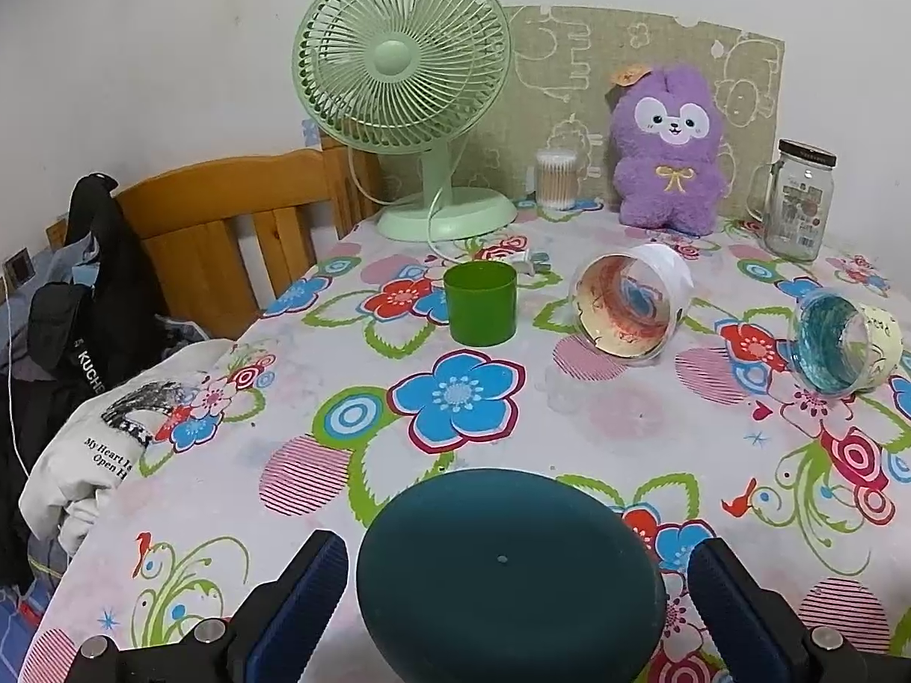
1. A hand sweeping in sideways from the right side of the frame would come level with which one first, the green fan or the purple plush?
The purple plush.
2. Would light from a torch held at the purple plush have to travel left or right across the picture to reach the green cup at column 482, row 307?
Left.
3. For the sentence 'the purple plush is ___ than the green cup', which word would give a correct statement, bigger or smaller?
Bigger.
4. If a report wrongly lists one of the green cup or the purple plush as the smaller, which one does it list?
The purple plush.
